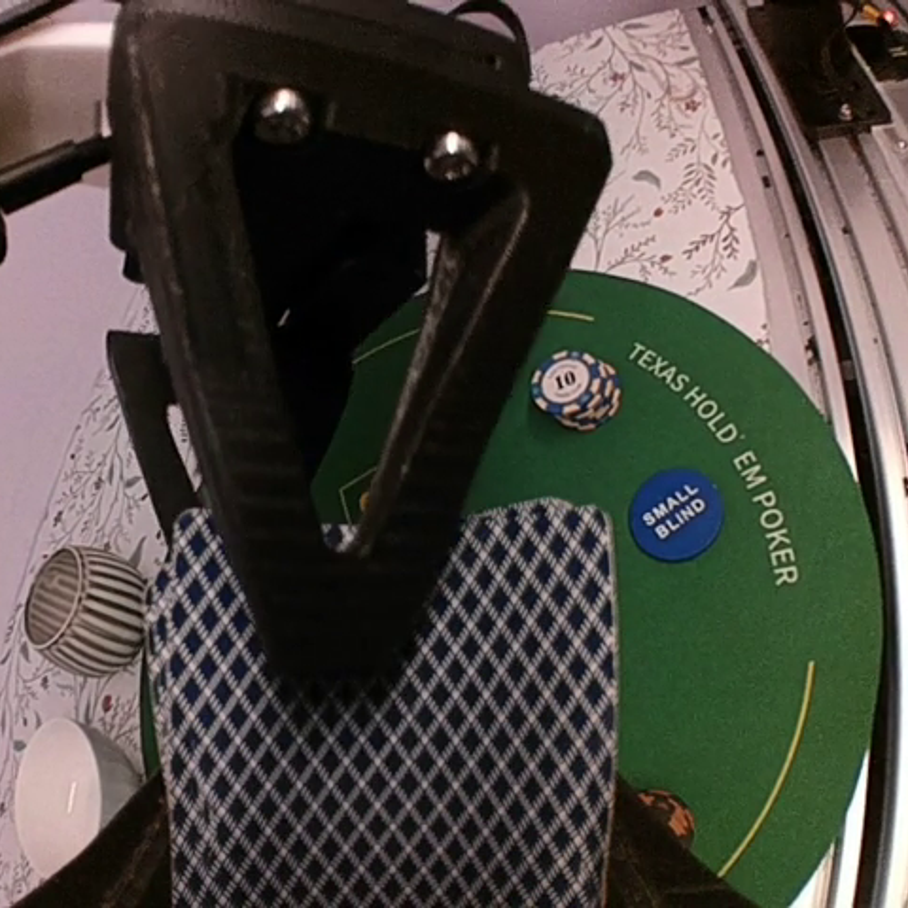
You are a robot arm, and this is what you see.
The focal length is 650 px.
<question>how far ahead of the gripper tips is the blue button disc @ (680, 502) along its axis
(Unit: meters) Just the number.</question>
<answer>0.193</answer>
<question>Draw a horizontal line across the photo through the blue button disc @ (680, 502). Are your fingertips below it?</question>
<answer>yes</answer>
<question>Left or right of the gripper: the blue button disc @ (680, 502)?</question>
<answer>right</answer>
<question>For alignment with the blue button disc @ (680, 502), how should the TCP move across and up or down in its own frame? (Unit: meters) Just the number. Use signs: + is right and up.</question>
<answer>[0.144, -0.065]</answer>
